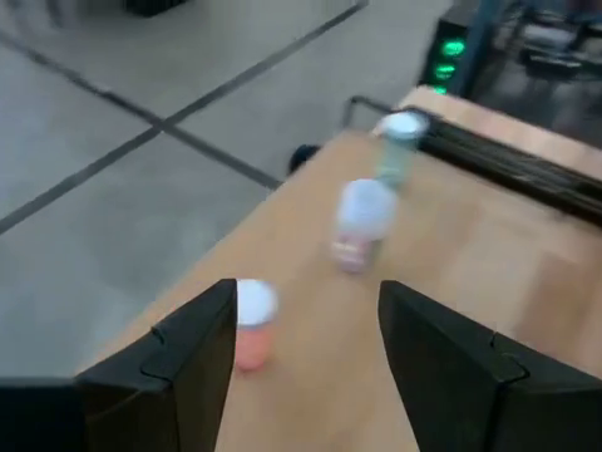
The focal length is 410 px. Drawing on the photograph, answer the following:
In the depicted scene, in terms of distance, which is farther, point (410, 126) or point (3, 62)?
point (3, 62)

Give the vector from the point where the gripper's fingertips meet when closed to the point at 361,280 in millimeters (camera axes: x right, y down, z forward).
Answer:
(37, 17, 170)

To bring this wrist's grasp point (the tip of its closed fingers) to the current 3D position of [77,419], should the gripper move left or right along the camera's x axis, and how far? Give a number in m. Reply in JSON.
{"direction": "left", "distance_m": 0.023}

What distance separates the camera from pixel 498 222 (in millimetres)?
323

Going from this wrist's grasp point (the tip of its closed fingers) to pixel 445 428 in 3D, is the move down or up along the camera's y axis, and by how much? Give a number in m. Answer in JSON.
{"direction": "down", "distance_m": 0.018}

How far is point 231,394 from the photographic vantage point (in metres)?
0.223

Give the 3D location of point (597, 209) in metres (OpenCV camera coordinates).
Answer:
(0.375, -0.021, 0.533)

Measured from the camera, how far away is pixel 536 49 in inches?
84.97

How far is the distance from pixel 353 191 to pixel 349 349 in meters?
0.097

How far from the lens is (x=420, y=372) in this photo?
0.278 ft

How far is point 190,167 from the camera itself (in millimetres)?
1689

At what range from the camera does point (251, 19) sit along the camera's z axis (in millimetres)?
2675

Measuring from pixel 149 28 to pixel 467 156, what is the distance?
2534 millimetres

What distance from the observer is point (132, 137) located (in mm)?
1802

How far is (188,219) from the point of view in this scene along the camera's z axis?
4.924 ft

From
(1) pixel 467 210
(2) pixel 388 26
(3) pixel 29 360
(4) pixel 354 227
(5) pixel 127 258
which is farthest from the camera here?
(2) pixel 388 26

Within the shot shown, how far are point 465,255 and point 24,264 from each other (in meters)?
1.481

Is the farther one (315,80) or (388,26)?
(388,26)

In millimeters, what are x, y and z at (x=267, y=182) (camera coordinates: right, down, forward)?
(-138, -176, 1657)

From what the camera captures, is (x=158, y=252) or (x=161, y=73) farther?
(x=161, y=73)

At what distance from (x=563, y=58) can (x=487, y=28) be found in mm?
946

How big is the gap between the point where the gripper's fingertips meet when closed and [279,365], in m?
0.141

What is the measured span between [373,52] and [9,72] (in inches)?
80.67

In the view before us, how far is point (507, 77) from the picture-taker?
87.54 inches

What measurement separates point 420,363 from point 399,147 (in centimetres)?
24.9

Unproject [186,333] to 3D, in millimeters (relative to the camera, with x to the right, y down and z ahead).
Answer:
(-21, 19, 71)

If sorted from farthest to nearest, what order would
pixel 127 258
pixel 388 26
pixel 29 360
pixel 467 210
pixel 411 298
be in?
pixel 388 26 → pixel 127 258 → pixel 29 360 → pixel 467 210 → pixel 411 298
